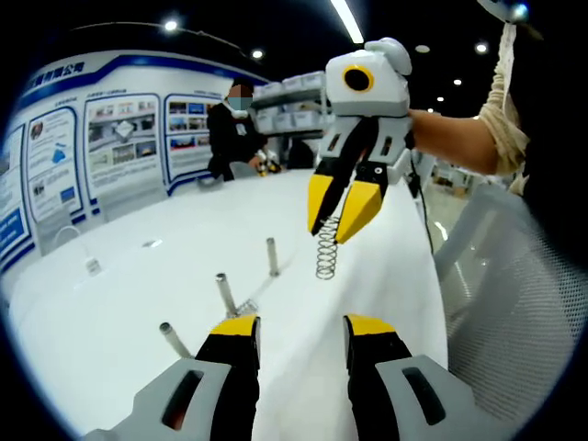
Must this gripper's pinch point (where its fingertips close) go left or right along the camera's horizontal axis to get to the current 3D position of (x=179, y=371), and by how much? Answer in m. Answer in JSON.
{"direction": "left", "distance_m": 0.047}

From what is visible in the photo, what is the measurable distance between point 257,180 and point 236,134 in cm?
40.2

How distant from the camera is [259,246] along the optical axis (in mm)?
372

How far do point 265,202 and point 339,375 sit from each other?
2.026 ft

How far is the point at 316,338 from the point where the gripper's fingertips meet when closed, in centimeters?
8.3

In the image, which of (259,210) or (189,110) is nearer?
(259,210)

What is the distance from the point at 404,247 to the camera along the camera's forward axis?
0.337 m

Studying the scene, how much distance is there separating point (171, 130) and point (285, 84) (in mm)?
1582

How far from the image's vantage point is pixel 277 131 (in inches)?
99.96

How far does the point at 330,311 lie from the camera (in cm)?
21.0

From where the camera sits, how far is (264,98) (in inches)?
92.45

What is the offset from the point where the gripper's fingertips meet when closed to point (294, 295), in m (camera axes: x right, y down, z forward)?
(-0.007, 0.031, 0.124)

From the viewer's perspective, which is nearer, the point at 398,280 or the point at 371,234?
the point at 398,280

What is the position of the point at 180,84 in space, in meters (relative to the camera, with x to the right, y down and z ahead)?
(-1.448, -1.752, 1.605)

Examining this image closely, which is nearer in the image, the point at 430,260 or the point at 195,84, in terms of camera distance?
the point at 430,260

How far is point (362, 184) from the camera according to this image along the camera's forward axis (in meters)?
0.132

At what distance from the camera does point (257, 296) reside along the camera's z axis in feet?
0.785

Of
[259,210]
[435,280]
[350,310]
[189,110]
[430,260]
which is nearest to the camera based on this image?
[350,310]

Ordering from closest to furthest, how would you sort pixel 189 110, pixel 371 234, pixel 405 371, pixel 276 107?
pixel 405 371 → pixel 371 234 → pixel 189 110 → pixel 276 107

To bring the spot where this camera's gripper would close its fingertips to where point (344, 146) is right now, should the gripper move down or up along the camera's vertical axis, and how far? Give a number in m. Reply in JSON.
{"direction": "up", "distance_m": 0.129}

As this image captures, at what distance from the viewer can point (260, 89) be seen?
2.303 metres

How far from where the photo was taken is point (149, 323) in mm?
171

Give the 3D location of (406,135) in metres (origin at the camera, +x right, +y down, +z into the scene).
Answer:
(0.094, -0.078, 0.137)

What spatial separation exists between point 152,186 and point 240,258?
3.101 feet

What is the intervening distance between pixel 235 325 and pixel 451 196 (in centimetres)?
507.8

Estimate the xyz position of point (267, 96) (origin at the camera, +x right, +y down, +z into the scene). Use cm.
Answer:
(-41.8, -181.3, 229.6)

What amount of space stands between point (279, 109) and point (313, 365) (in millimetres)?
3303
